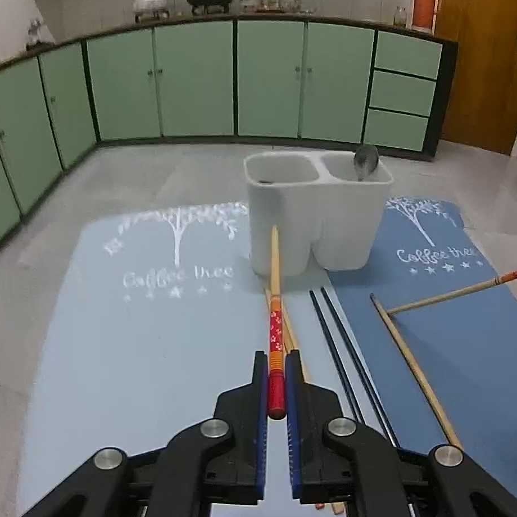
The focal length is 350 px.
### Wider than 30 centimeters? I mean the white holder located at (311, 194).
no

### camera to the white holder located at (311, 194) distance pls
32.4 centimeters

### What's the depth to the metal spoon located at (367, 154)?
36.6 centimeters

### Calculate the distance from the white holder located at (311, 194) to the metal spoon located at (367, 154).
10.2 centimeters

